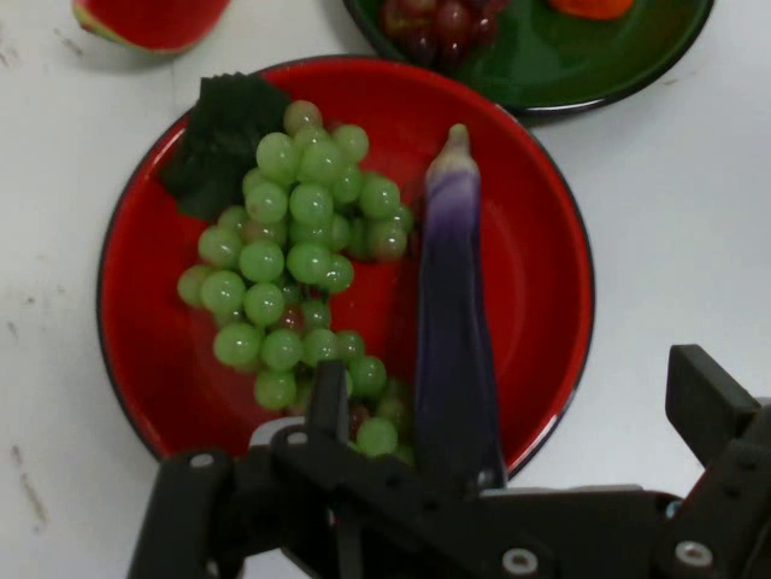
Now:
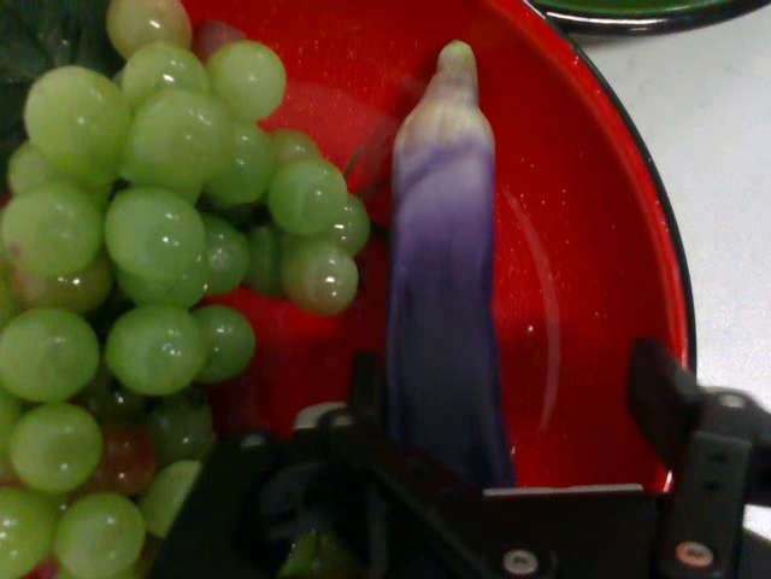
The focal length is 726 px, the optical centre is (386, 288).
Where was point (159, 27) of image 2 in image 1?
[308, 120]
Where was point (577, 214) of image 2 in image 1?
[531, 214]
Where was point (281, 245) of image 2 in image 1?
[366, 227]
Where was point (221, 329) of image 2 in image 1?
[337, 263]
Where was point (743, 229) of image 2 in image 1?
[637, 226]
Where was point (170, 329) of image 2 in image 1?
[316, 250]
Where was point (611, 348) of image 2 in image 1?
[552, 287]
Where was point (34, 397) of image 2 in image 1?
[254, 279]
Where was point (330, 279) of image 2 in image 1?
[392, 240]
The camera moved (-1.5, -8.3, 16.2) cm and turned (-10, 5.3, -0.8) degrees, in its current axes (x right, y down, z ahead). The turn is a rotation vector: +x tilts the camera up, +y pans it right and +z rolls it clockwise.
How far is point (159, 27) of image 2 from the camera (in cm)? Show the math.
Match in image 1: (308, 120)
Lens distortion: small
Without the rotation = (308, 120) rotated by (10, -5.3, 0.8) degrees = (236, -26)
Parallax in x = 236 − 159 = 77 px
Pixels from centre = 236 − 386 = -150 px
Depth = (focal length × move right − pixels from centre × move ahead) / parallax = (726 × (-1.5) − (-150) × 16.2) / 77 = (-1089 − (-2430)) / 77 = 1341 / 77 = 17.4 cm
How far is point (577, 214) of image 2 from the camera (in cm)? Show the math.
Match in image 1: (531, 214)
Lens distortion: small
Without the rotation = (531, 214) rotated by (10, -5.3, 0.8) degrees = (468, 86)
Parallax in y = 86 − 214 = -128 px
Pixels from centre = 86 − 288 = -202 px
Depth = (focal length × move down − pixels from centre × move ahead) / parallax = (726 × (-8.3) − (-202) × 16.2) / (-128) = (-6025.8 − (-3272.4)) / (-128) = -2753.4 / (-128) = 21.5 cm
